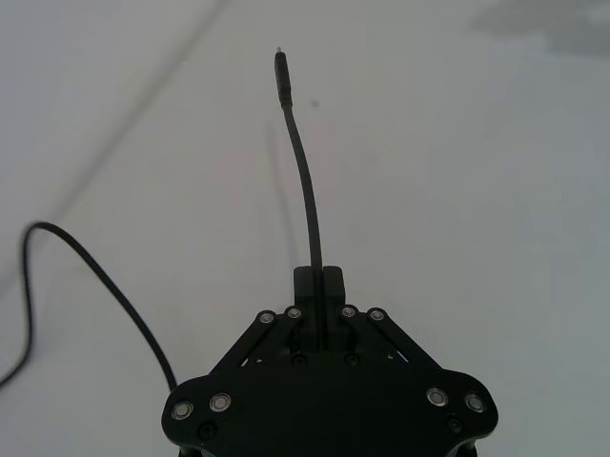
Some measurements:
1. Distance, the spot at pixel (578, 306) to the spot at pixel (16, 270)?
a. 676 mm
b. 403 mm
b
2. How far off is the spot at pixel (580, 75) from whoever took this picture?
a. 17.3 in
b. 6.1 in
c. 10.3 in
c
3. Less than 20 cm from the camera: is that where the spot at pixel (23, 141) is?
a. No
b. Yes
a
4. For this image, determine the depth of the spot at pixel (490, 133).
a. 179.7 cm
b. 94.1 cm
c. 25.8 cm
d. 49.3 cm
c
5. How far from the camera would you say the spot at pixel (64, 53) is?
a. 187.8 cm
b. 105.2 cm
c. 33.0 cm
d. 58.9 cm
c
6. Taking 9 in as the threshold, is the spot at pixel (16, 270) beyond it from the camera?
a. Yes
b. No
a
